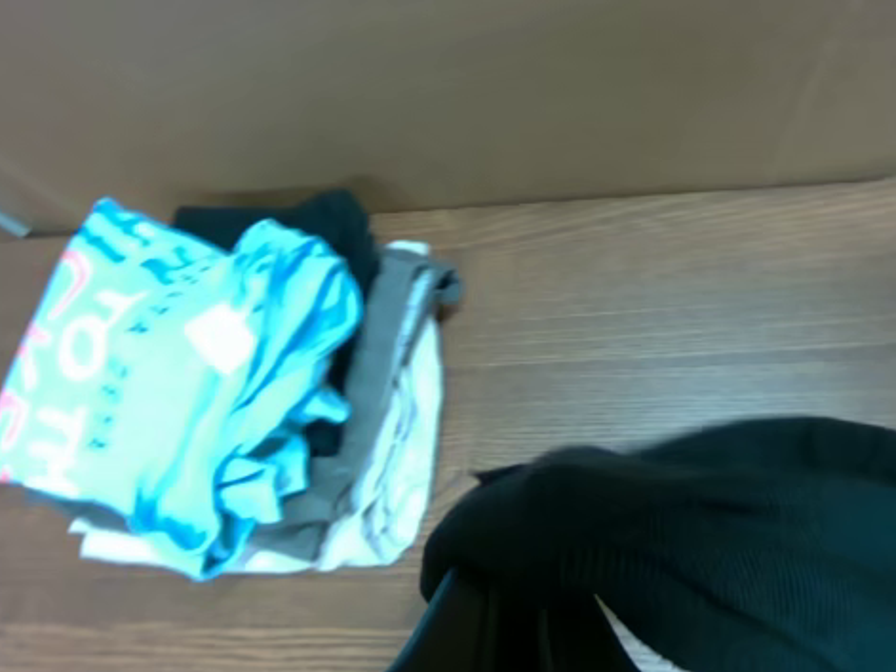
Question: Depth to the black fabric garment near (331,217), please. (in centimeters) Number only.
Answer: 46.2

Question: Could you tell me the width of the cloth near (166,391)? (in centimeters) Number only.
Answer: 19.0

Question: In this picture, how far from the camera is the cloth near (166,391)? (in centimeters) Number only.
Answer: 36.8

